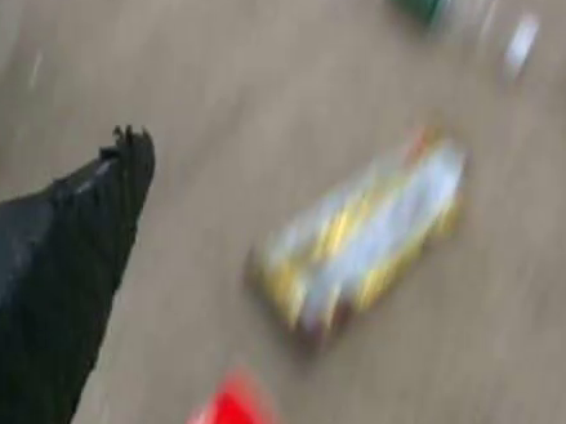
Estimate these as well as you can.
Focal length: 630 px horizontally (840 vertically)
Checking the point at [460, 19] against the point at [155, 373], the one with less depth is the point at [155, 373].
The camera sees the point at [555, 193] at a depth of 0.49 m.
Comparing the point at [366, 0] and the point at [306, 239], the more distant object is the point at [366, 0].
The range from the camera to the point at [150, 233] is 0.46 m.
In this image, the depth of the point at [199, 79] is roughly 0.53 m.
